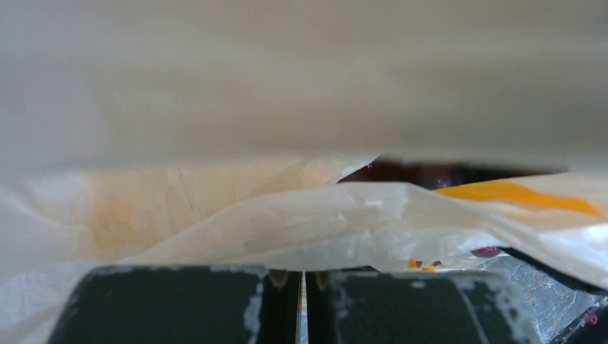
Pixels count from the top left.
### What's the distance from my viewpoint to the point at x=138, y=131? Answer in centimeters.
The camera sees the point at x=138, y=131 at a depth of 17.5cm.

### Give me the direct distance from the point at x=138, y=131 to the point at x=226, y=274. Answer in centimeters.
The 3D distance between the point at x=138, y=131 and the point at x=226, y=274 comes to 17.0cm.

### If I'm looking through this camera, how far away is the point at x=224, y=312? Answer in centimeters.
In this image, the depth of the point at x=224, y=312 is roughly 3.1cm.

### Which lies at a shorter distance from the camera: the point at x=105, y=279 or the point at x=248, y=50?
Checking the point at x=105, y=279 against the point at x=248, y=50, the one with less depth is the point at x=105, y=279.

